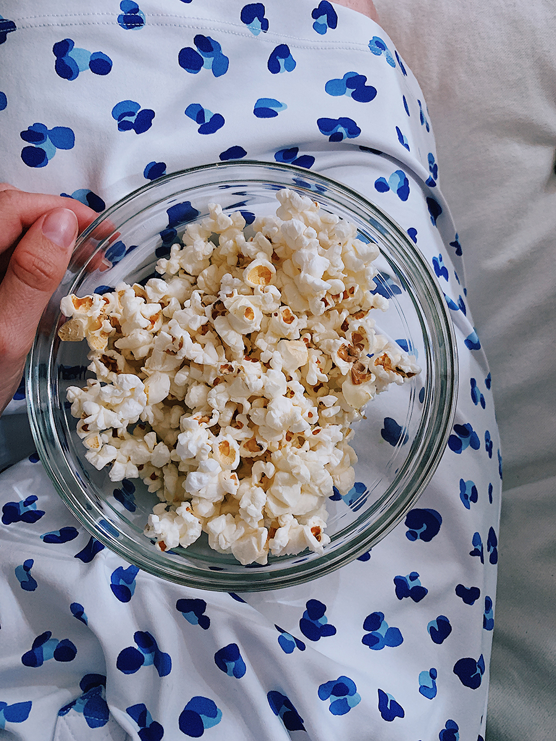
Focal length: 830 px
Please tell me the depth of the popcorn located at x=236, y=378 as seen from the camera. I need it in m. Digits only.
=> 0.350
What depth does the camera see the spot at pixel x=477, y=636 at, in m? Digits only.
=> 0.441
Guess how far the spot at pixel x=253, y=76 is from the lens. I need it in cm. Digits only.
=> 42.6
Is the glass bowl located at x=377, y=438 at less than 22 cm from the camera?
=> No.
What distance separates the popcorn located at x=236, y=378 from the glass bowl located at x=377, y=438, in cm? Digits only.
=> 9.4
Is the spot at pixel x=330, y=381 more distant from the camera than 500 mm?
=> No.
